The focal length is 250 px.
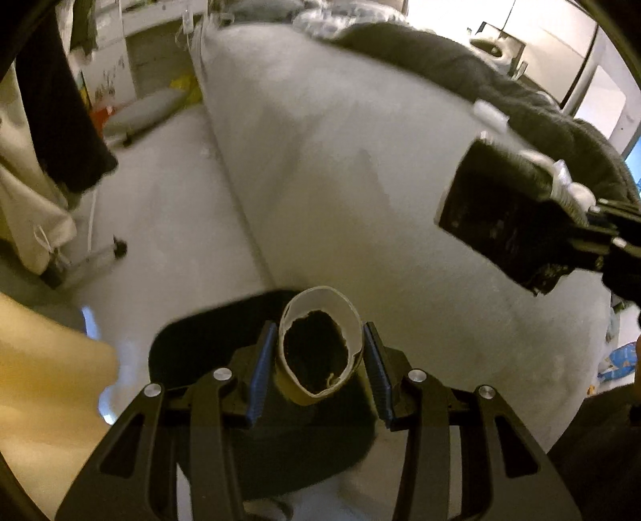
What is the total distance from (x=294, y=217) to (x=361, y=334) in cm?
19.5

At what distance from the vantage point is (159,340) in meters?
0.226

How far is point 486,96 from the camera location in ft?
0.946

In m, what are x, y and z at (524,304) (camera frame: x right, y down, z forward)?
(0.147, 0.028, 0.127)

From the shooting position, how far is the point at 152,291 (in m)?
0.521

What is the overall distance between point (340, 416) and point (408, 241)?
186mm

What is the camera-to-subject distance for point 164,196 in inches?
26.15

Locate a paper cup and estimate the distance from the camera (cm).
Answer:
[349,321], 12.5 cm

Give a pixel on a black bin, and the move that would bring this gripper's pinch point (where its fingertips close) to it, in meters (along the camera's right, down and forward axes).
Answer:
[188, 345], offset (-0.140, 0.052, 0.102)

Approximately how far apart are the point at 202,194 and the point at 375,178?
659 millimetres

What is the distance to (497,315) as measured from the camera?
129 millimetres

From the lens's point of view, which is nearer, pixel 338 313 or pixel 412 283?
pixel 338 313

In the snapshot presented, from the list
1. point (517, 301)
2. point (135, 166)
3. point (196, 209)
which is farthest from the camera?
point (135, 166)

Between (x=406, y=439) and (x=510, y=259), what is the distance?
0.601ft

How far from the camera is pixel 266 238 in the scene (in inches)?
16.79

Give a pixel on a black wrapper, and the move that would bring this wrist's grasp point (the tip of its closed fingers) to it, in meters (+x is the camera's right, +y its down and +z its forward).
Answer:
(493,217), offset (0.076, -0.056, -0.046)

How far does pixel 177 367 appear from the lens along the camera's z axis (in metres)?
0.218

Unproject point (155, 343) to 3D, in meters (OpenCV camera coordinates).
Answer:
(-0.183, 0.088, 0.224)

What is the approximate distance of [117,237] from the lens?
572 millimetres

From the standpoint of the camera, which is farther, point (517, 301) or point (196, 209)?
point (196, 209)
